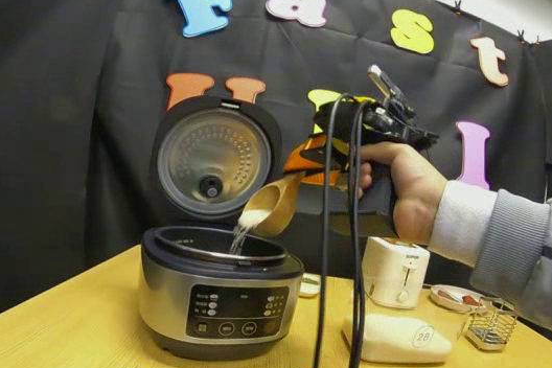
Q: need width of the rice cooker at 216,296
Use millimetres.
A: The physical width of the rice cooker at 216,296 comes out to 195 millimetres.
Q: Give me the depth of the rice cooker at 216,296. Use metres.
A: The range from the camera to the rice cooker at 216,296 is 0.36 metres.
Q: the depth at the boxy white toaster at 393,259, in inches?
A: The boxy white toaster at 393,259 appears at a camera distance of 27 inches.
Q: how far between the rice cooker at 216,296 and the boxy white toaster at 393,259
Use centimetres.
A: The rice cooker at 216,296 and the boxy white toaster at 393,259 are 49 centimetres apart.
